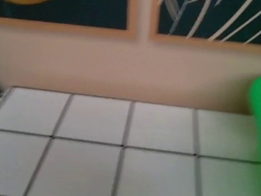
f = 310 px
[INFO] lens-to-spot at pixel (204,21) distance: 42.0 cm
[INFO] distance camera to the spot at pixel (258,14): 40.3 cm
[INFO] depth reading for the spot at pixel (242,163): 40.2 cm
